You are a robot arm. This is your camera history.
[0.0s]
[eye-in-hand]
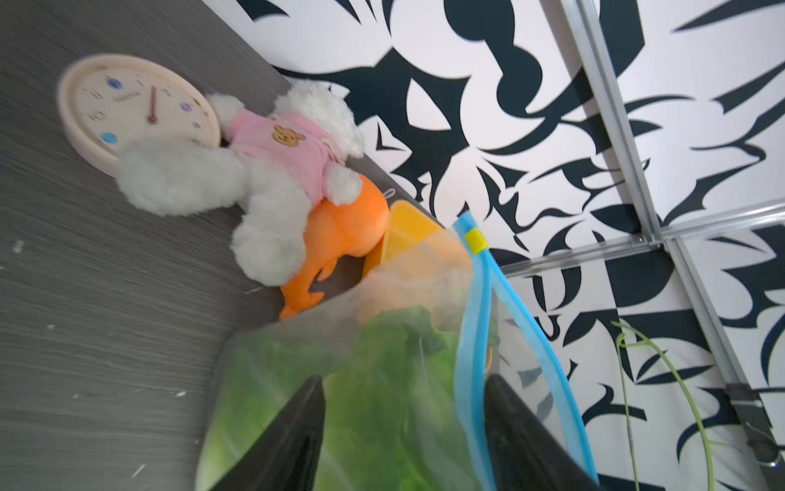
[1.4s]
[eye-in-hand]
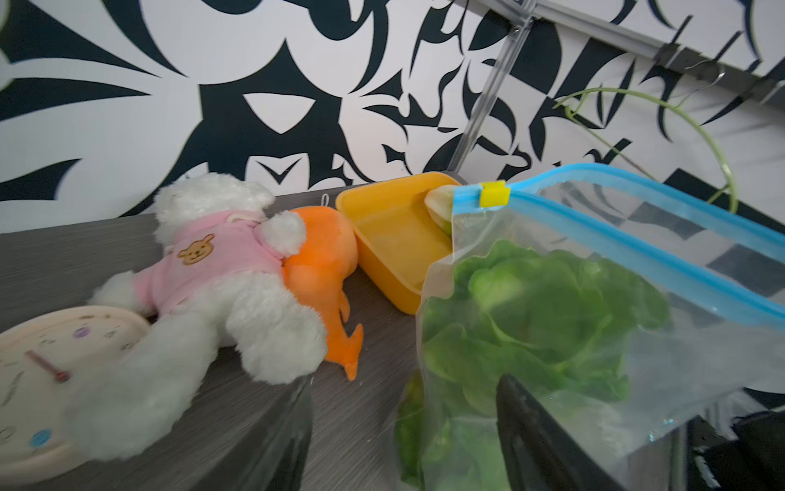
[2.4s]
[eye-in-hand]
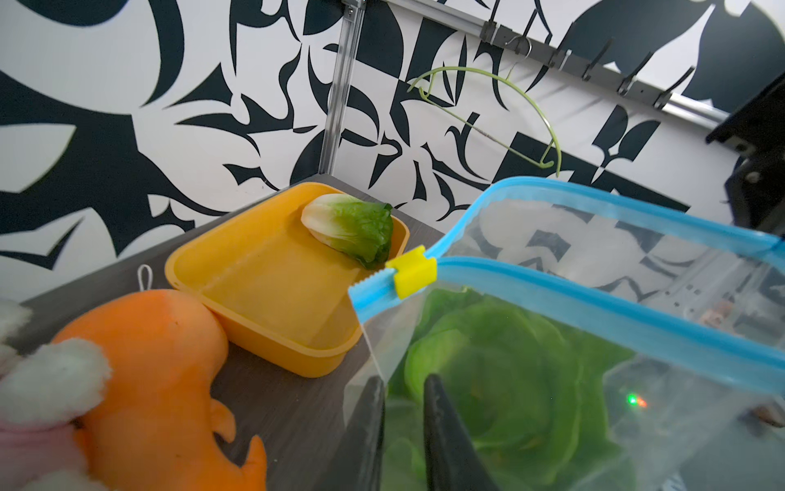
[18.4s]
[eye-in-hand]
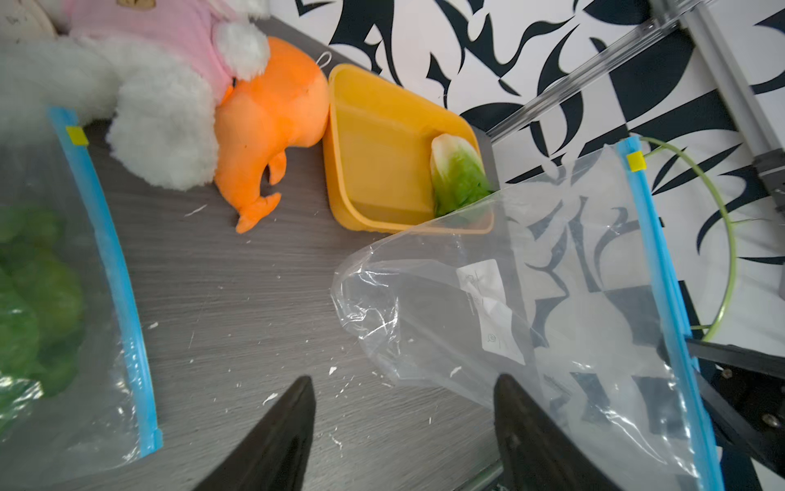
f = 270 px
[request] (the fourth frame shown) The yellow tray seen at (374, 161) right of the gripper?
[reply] No
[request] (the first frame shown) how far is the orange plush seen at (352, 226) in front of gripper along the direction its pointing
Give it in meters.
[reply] Something like 0.291 m.
